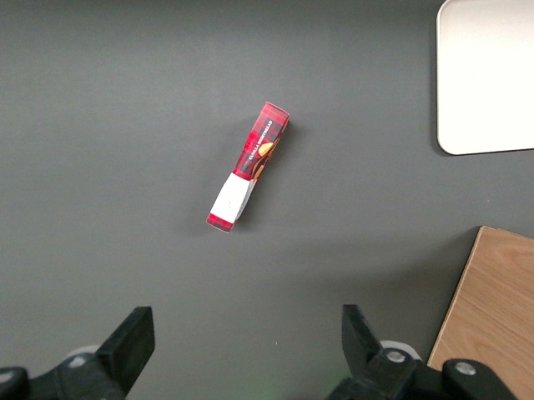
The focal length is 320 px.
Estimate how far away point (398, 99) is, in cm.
57.2
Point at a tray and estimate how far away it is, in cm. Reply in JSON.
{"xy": [487, 75], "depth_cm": 56.2}
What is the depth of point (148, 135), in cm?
59.1
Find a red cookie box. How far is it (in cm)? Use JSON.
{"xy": [251, 166], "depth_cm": 49.3}
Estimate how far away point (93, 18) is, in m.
0.562
